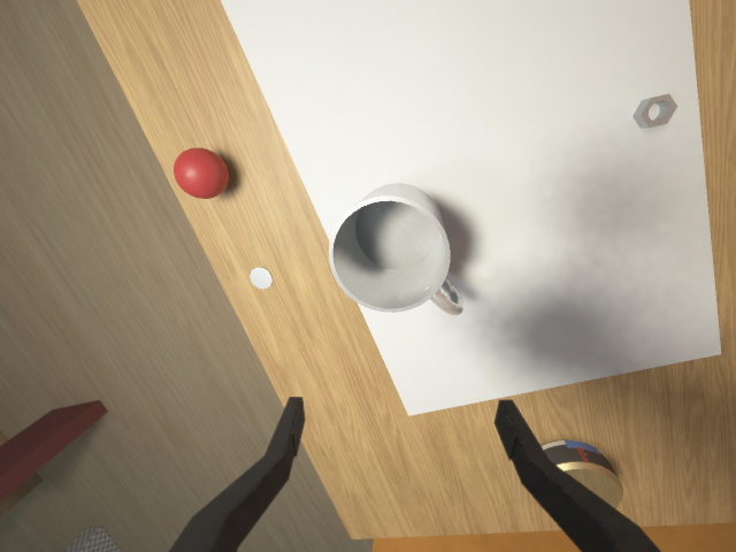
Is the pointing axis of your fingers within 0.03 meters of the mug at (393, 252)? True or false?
True
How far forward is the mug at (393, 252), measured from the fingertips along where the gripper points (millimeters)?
Roughly 196 millimeters
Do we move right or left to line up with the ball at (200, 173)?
Left
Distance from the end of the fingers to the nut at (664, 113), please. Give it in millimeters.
Roughly 281 millimeters
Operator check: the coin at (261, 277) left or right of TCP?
Left
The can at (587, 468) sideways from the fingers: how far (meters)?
0.200 meters right
